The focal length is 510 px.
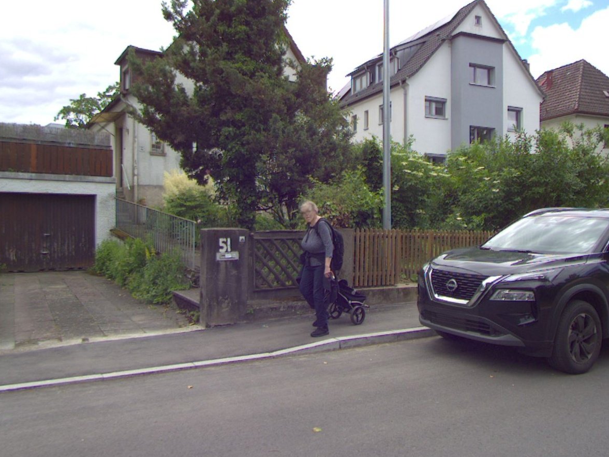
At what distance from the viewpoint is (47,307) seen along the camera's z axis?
308 inches

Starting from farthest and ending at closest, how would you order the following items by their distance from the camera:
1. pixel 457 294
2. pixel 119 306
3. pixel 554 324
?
pixel 119 306, pixel 457 294, pixel 554 324

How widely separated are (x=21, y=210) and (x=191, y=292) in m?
7.73

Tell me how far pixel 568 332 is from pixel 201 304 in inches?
168

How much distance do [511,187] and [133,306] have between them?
7.46 metres

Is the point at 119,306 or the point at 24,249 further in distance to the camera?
the point at 24,249

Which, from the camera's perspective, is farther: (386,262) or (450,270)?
(386,262)

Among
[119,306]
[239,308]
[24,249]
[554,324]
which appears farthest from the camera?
[24,249]

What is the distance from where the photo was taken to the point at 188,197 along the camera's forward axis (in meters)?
13.4

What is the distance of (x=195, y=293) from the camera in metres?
6.84

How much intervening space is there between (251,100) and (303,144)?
1245mm

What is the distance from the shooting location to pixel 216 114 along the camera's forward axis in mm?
9725

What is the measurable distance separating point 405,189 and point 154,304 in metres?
5.74

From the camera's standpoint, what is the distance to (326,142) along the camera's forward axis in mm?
10876

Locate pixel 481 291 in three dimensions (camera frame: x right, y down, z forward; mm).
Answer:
(1770, 611, 5225)

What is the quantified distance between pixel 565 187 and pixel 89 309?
9290 millimetres

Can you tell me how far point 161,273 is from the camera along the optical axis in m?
9.08

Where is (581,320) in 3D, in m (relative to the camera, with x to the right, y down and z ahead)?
(2.85, 0.91, 5.41)

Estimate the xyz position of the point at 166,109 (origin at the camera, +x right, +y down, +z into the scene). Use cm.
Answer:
(-243, -201, 882)

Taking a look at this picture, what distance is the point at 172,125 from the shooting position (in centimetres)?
977

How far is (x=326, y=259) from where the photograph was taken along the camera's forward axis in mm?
6311

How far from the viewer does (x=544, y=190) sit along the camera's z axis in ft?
35.3

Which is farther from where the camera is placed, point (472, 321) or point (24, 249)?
point (24, 249)
